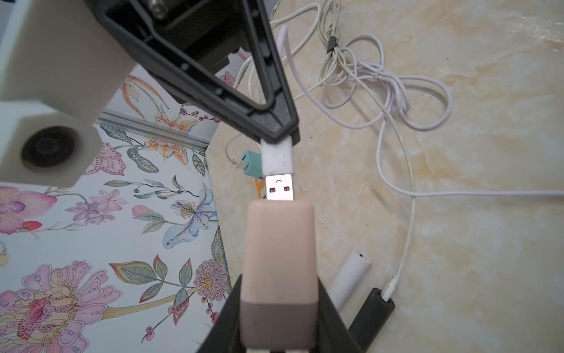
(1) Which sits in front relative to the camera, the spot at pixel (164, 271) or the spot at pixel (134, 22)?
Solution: the spot at pixel (134, 22)
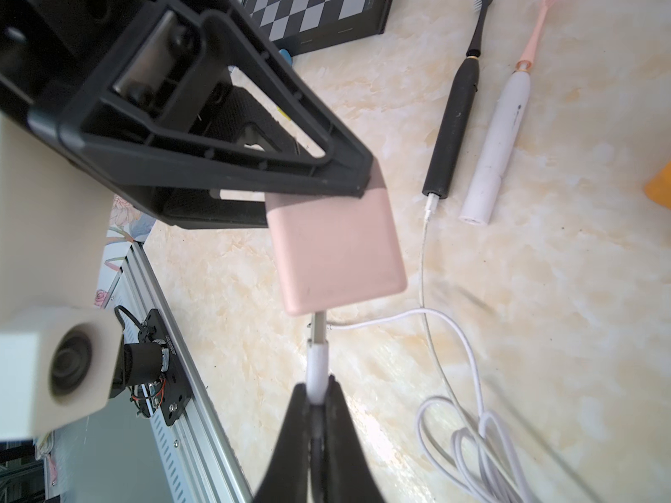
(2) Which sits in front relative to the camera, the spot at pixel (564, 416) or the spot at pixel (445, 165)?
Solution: the spot at pixel (564, 416)
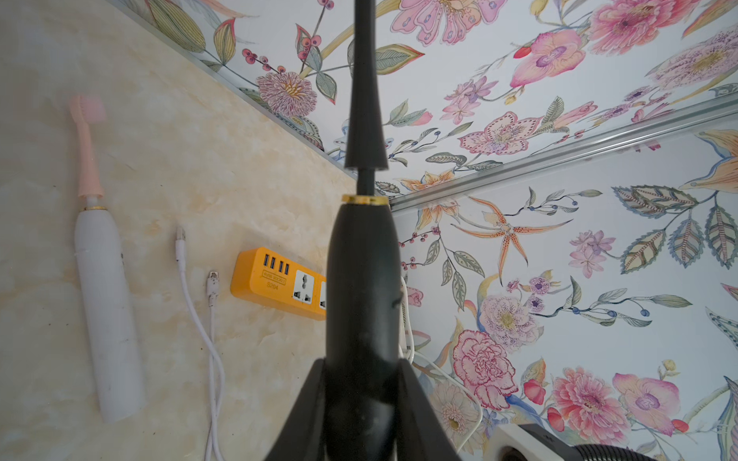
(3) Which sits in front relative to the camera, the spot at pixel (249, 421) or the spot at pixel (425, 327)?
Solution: the spot at pixel (249, 421)
